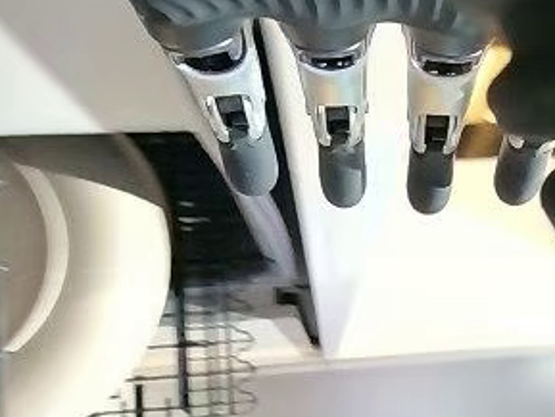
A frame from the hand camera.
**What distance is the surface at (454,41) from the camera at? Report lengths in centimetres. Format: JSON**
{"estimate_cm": 11.9}

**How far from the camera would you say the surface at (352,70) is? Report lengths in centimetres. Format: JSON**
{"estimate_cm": 13.0}

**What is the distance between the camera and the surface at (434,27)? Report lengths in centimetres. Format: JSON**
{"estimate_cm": 9.9}

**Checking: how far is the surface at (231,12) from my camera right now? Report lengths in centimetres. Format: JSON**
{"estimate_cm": 9.9}

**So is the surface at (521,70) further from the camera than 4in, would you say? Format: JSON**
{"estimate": false}

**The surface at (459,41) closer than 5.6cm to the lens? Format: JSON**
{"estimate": false}

